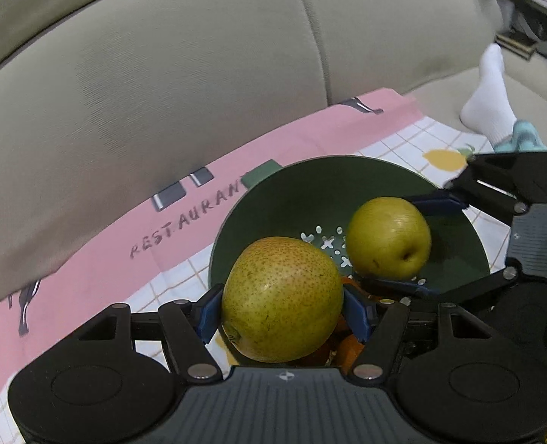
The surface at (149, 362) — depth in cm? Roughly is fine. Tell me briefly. The surface at (149, 362) sits about 6 cm away.
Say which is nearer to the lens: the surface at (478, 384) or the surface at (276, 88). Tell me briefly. The surface at (478, 384) is closer to the camera.
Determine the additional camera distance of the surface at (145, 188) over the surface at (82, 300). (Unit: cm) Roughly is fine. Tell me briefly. The surface at (145, 188) is 8 cm farther back.
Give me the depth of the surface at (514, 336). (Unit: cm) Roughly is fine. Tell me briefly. 8 cm or so.
